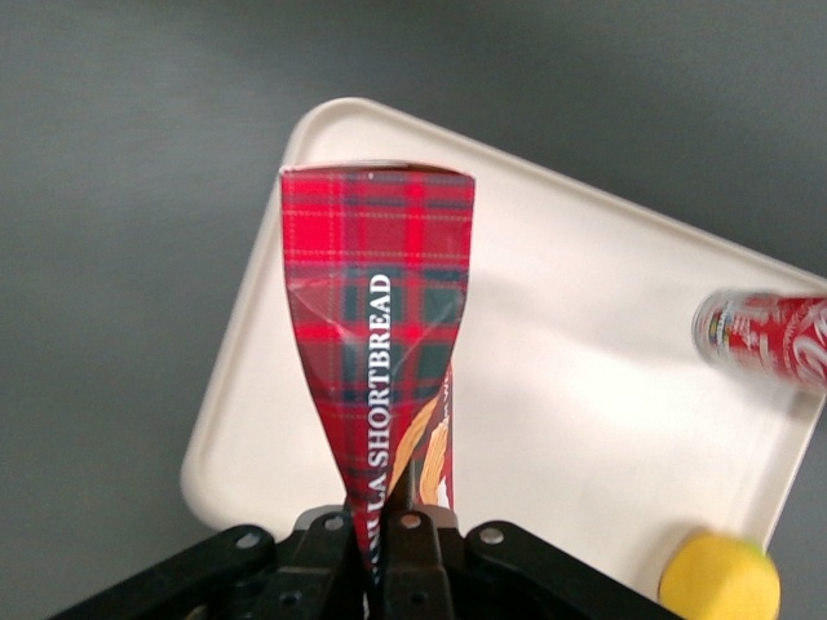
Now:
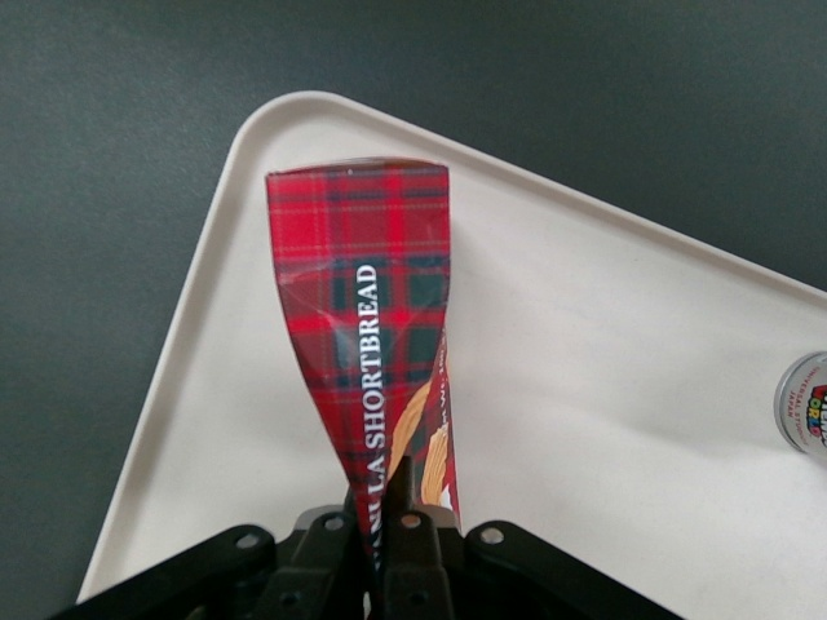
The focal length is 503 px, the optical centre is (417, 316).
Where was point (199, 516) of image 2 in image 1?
[274, 395]
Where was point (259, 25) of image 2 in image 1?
[313, 52]
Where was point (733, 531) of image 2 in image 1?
[658, 420]
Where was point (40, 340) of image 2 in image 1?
[169, 273]
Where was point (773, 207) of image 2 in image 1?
[691, 178]
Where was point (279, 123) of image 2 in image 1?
[328, 122]
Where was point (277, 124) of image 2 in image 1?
[326, 122]
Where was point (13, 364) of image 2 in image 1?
[152, 289]
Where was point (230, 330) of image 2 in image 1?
hidden
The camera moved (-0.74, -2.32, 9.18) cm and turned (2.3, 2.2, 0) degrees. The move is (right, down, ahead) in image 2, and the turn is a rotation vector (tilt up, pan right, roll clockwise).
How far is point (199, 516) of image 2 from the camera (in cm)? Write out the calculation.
Same point in image 1: (274, 395)
Lens distortion: small
Corrected for the turn = (274, 395) rotated by (-2.3, -2.2, 0) degrees = (252, 417)
Parallax in y = 417 - 516 = -99 px
Pixels from centre = 417 - 316 = 101 px
Depth = (focal length × move down - pixels from centre × move ahead) / parallax = (503 × (-2.32) - 101 × 9.18) / (-99) = (-1166.96 - 927.18) / (-99) = -2094.14 / (-99) = 21.2 cm
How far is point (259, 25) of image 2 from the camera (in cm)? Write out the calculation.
Same point in image 1: (313, 52)
Lens distortion: small
Corrected for the turn = (313, 52) rotated by (-2.3, -2.2, 0) degrees = (295, 75)
Parallax in y = 75 - 25 = 50 px
Pixels from centre = 75 - 316 = -241 px
Depth = (focal length × move down - pixels from centre × move ahead) / parallax = (503 × (-2.32) - (-241) × 9.18) / 50 = (-1166.96 - (-2212.38)) / 50 = 1045.42 / 50 = 20.9 cm
